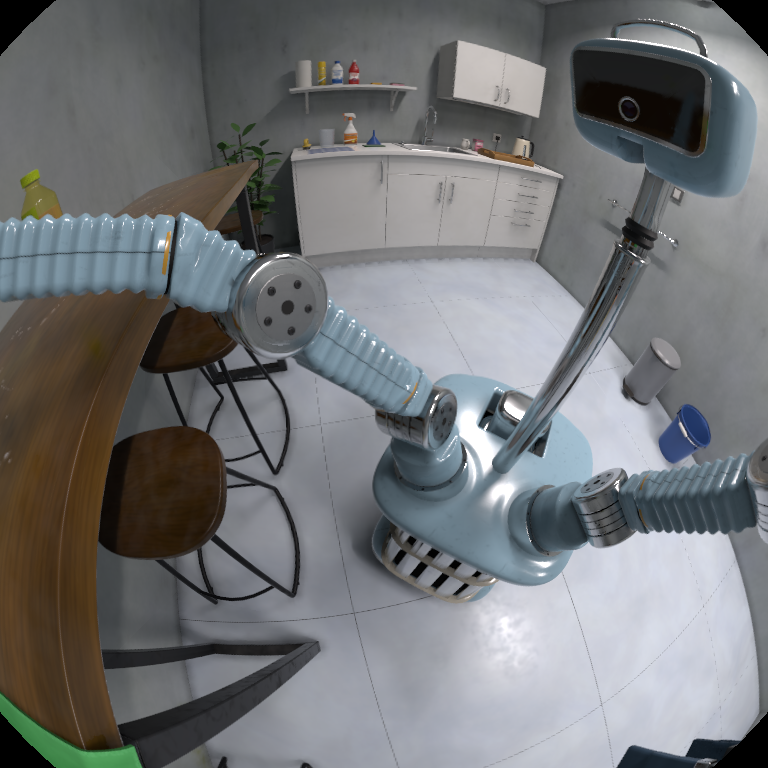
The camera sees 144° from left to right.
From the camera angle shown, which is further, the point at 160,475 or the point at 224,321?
the point at 160,475

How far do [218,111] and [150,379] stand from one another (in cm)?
209.0

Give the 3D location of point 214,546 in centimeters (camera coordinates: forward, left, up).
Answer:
(93.8, 65.8, -63.0)

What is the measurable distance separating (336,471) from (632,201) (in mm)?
2441

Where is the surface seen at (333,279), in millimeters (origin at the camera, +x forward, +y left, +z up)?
(2109, 368, 761)

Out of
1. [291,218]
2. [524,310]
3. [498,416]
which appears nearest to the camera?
[498,416]

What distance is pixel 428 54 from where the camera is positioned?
4.409ft

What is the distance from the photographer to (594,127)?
6.60 inches

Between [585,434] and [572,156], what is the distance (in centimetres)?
216.6

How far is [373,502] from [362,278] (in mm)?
1592

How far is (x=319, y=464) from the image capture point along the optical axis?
1202mm

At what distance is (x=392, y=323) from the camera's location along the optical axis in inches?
70.47

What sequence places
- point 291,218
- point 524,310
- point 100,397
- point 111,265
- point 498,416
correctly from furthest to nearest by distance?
1. point 291,218
2. point 524,310
3. point 498,416
4. point 100,397
5. point 111,265

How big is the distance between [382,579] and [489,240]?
2.48 metres

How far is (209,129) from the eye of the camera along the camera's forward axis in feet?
4.84

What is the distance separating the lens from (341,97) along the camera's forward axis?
1.57 meters

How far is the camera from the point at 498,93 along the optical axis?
1.41m

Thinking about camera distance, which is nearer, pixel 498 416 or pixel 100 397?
pixel 100 397

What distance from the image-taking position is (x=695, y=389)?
1153mm

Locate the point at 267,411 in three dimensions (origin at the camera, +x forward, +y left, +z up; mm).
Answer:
(1359, 549, -130)

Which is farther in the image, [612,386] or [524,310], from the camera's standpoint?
[524,310]

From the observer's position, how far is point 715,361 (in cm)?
98.7

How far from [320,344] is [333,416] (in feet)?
3.55
